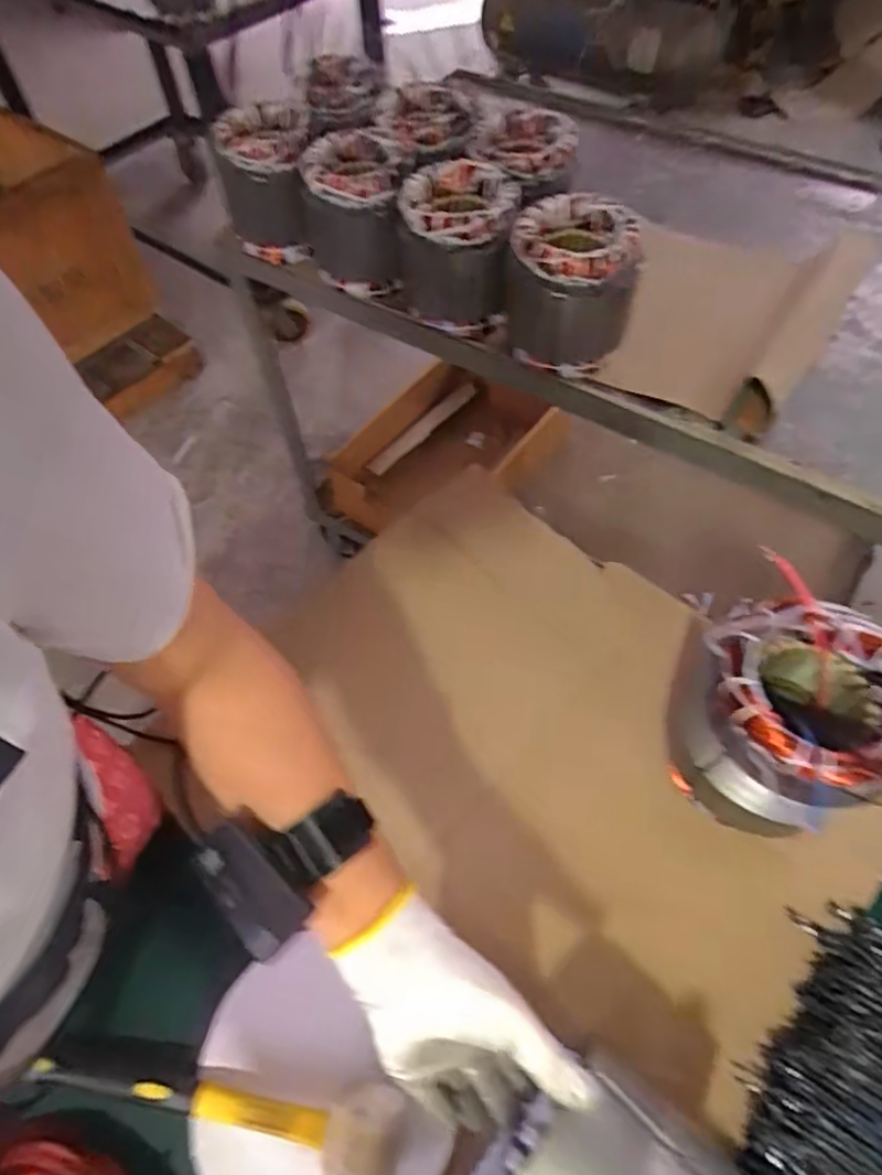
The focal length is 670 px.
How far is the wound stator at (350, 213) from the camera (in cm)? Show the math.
Endpoints: (359, 128), (359, 299)
True size ≈ 22.6 cm
Size in pixels = 299 - 128 = 171 px
Depth = focal length × true size / size in pixels = 670 × 22.6 / 171 = 88.5 cm
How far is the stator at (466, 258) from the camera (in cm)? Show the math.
Endpoints: (459, 158), (459, 336)
True size ≈ 22.6 cm
Size in pixels = 336 - 158 = 178 px
Depth = focal length × true size / size in pixels = 670 × 22.6 / 178 = 85.1 cm
